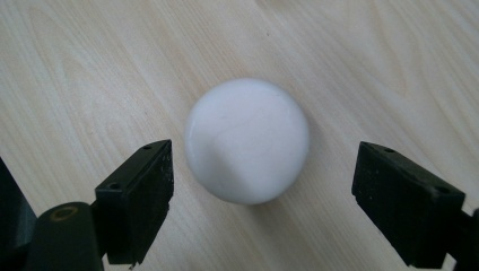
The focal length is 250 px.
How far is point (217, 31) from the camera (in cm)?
15.9
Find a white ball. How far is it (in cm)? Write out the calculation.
Pixel: (246, 140)
Edge pixels: (246, 78), (246, 203)
Apparent span = 203 - 78 = 125 px
True span ~ 6.3 cm
Distance = focal length * true span / apparent span = 250 * 6.3 / 125 = 12.6 cm
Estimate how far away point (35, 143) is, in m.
0.158
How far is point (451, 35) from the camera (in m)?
0.156
